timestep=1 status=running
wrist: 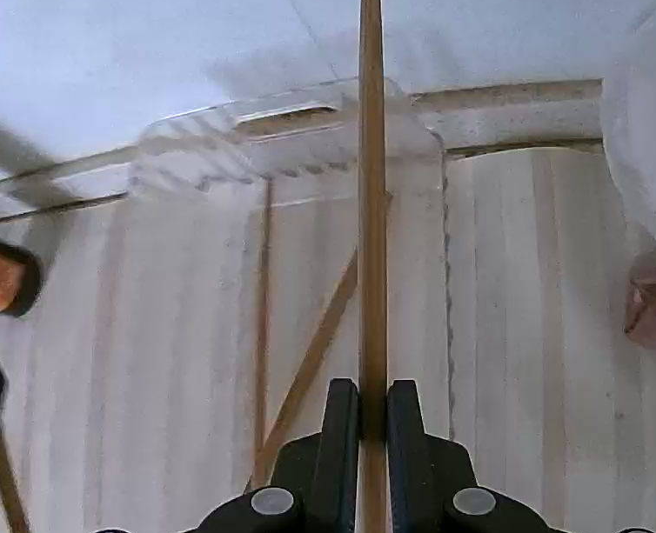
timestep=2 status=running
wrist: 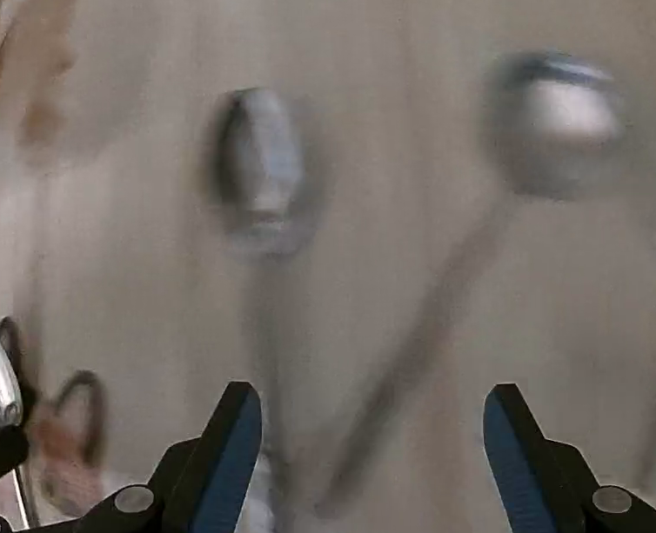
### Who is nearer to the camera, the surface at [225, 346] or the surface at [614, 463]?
Going with the surface at [614, 463].

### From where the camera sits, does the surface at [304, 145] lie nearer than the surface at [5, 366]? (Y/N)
Y

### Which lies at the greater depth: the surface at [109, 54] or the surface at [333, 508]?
The more distant is the surface at [109, 54].

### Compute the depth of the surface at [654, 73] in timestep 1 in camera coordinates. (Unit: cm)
16.3 centimetres.

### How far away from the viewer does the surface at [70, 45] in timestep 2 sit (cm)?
Its depth is about 19.3 centimetres.

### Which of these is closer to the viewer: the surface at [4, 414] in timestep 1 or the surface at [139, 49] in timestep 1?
That would be the surface at [139, 49] in timestep 1.

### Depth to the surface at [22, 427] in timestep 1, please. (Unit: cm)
39.1 centimetres, roughly.

